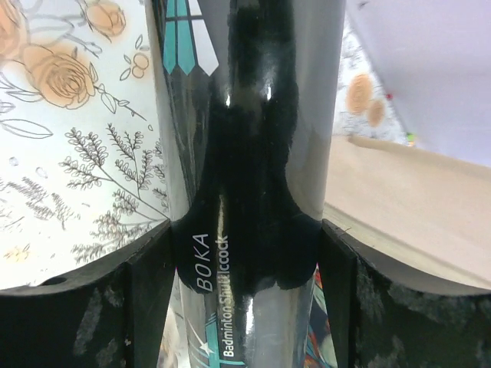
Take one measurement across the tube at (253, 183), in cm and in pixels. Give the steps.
Actual span: about 5.8 cm
Opposite edges: (168, 183), (324, 183)
Span in the image = 324 - 168 = 156 px
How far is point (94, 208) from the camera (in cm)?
18.2
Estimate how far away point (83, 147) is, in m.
0.17
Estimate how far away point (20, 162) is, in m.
0.15
